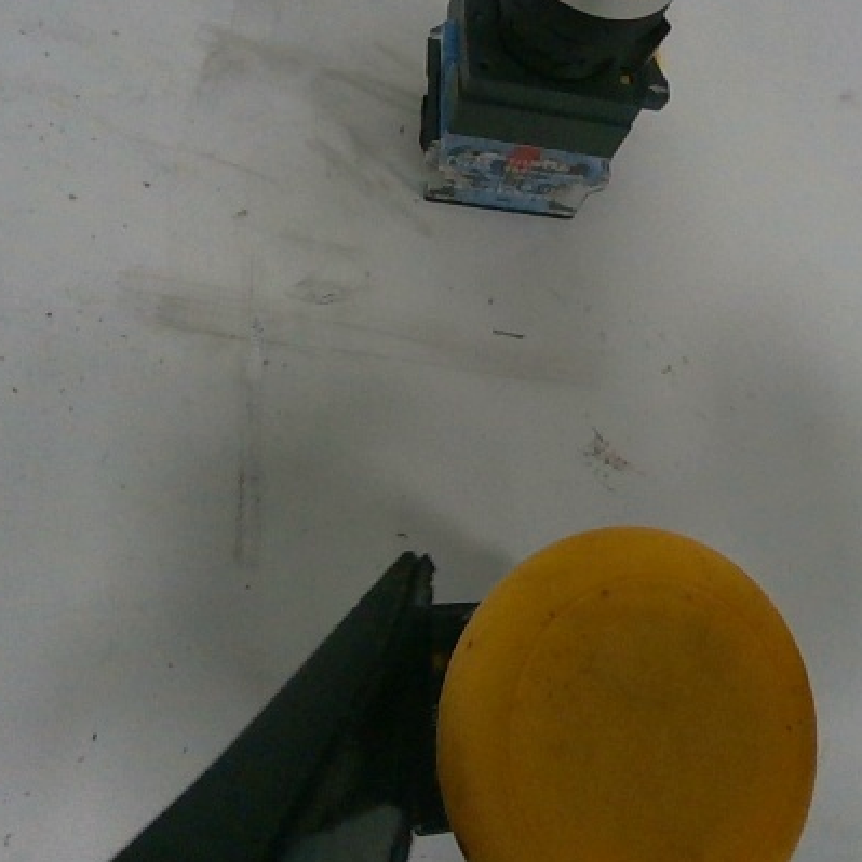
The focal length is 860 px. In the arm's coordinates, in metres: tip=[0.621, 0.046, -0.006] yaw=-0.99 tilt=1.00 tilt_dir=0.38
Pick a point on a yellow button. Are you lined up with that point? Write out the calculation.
Yellow button: at (627, 703)
Going straight down, the gripper lands at: (626, 559)
Error right in the picture ≈ -0.007 m
Error up in the picture ≈ -0.017 m
Picture right, in the arm's axes = (cos(yaw), sin(yaw)) = (cos(-0.99), sin(-0.99)) = (0.549, -0.836)
Picture up, in the arm's axes = (-sin(yaw), cos(yaw)) = (0.836, 0.549)
Move = error right · picture right + error up · picture up = -0.007 · (0.549, -0.836) + (-0.017) · (0.836, 0.549) = (-0.018, -0.003) m
Goal = tip + move = (0.621, 0.046) + (-0.018, -0.003) = (0.603, 0.043) m
Distance to move = √((-0.018)² + (-0.003)²) = 0.018 m
Lined up (within 0.02 m)? 0.018 < 0.02, so yes
